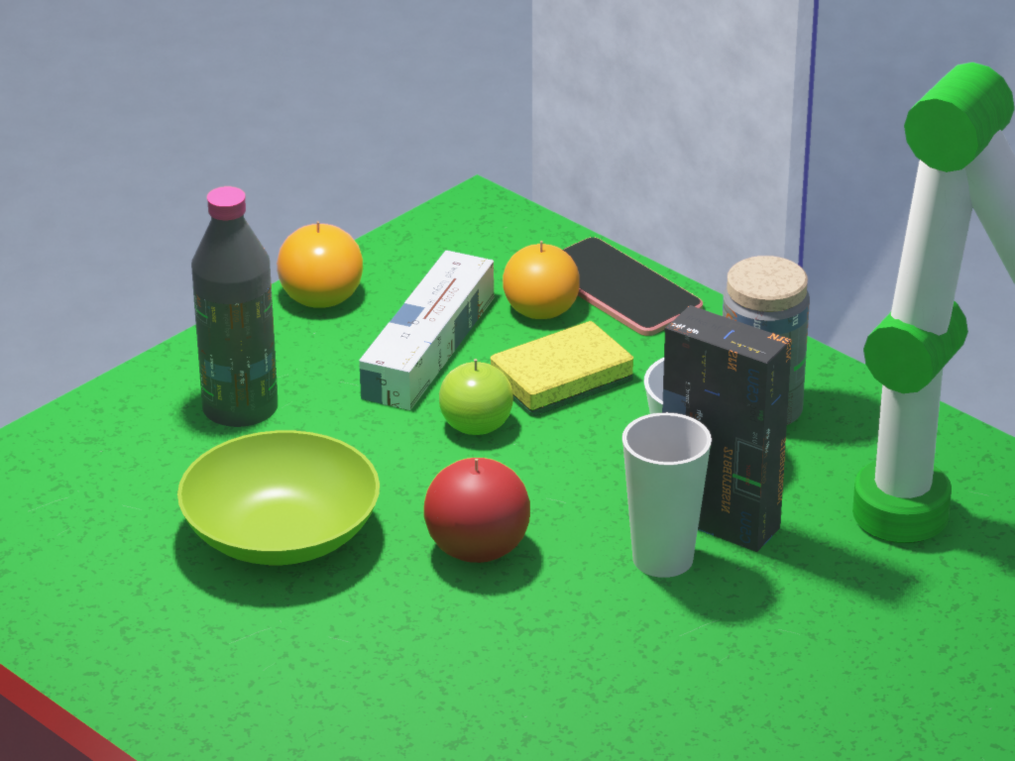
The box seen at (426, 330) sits 2.5m from the camera.
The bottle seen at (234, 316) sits 2.4m from the camera.
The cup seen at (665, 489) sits 2.2m from the camera.
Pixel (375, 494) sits 2.3m from the camera.
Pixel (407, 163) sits 4.6m from the camera.
